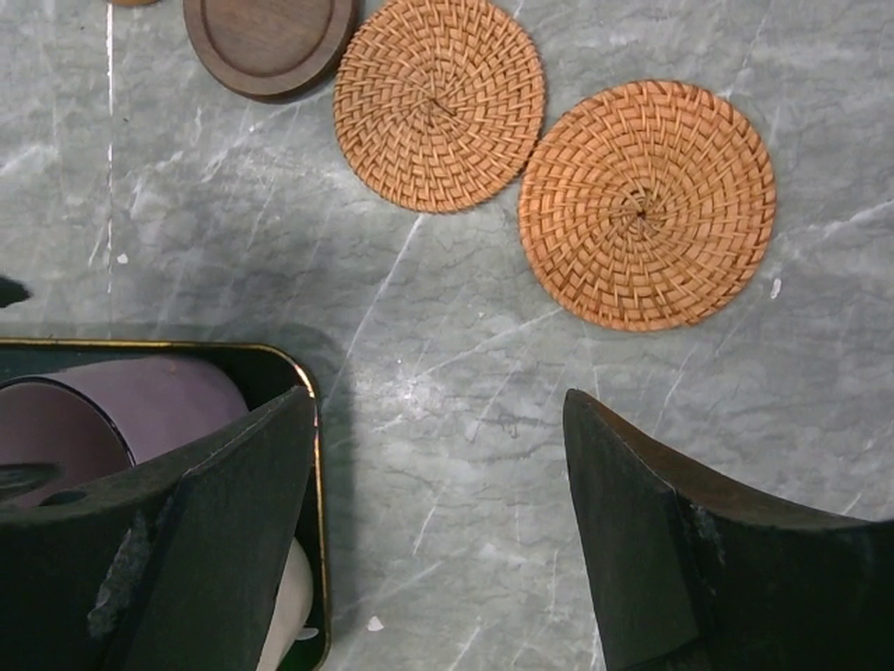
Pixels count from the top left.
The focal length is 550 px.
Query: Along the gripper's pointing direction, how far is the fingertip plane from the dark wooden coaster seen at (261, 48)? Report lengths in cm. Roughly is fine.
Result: Looks like 19 cm.
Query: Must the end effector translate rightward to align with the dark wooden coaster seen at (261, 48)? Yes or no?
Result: no
